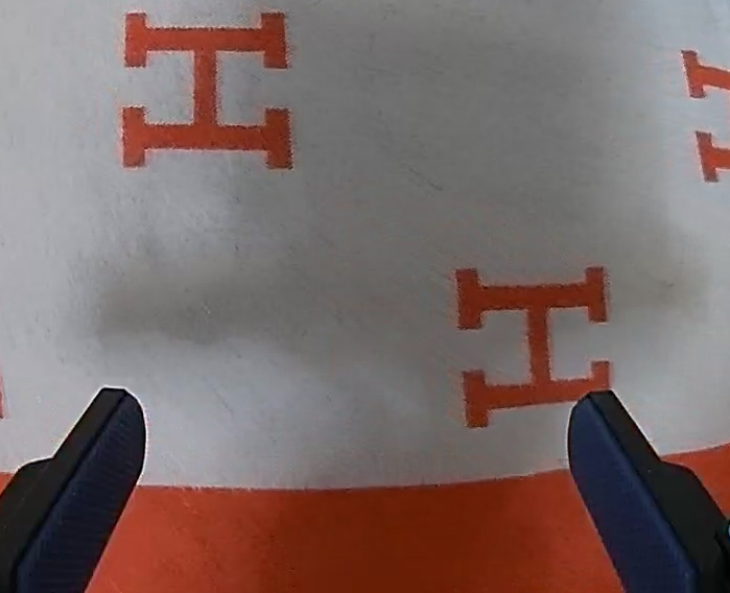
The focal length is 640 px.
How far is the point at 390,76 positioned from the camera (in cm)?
17.4

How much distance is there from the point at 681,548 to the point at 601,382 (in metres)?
0.11

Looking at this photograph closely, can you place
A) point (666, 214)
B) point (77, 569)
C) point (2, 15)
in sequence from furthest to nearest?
point (666, 214) > point (2, 15) > point (77, 569)

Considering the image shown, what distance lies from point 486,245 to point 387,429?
5.8cm

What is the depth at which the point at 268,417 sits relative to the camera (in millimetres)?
172

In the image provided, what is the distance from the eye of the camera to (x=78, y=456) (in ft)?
0.31

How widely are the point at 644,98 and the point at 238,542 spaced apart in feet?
0.60

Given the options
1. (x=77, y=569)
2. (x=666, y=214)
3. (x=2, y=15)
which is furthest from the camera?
(x=666, y=214)

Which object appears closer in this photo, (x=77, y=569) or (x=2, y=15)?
(x=77, y=569)

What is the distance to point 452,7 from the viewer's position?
0.18 metres

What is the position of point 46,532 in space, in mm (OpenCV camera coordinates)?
(-44, 34, 77)

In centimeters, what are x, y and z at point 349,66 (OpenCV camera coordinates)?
(-0.4, -6.4, 17.3)

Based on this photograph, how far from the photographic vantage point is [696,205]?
0.19m

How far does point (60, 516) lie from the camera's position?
82mm

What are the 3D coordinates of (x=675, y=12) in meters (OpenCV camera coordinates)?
(0.108, -0.095, 0.187)

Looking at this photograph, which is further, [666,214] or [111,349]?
[666,214]

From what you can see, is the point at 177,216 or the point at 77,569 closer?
the point at 77,569

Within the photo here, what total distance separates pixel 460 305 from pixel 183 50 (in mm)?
106

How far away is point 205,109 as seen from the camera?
0.550ft

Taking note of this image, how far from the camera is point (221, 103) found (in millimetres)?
168

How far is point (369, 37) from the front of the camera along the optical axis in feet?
0.57

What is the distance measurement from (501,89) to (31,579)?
16.9 cm
